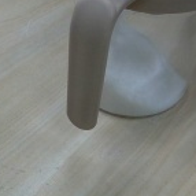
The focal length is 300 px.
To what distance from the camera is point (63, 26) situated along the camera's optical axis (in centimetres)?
26.3

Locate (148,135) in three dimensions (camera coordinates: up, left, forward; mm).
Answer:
(-23, -31, 189)

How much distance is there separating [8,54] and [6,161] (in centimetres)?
9.8

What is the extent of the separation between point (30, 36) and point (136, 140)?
0.130 m

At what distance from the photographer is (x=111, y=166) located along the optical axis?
171 mm

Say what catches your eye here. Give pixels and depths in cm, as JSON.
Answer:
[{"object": "long handle", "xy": [87, 60], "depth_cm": 13.0}, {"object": "jar", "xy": [148, 47], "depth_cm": 15.7}]

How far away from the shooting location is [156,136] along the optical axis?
18.9 cm

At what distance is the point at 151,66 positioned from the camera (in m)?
0.167

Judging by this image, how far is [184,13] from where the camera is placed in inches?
5.51

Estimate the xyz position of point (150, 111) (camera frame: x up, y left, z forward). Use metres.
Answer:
(-0.009, -0.033, 0.193)

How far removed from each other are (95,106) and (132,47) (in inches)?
1.45

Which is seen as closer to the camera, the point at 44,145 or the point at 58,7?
the point at 44,145

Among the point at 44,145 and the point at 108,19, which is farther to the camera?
the point at 44,145

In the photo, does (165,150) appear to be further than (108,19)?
Yes

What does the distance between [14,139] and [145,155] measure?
80 mm

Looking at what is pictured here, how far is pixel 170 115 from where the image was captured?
0.202 metres

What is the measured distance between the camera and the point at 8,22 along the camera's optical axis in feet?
0.859

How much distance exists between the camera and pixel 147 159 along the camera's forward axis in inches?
6.95
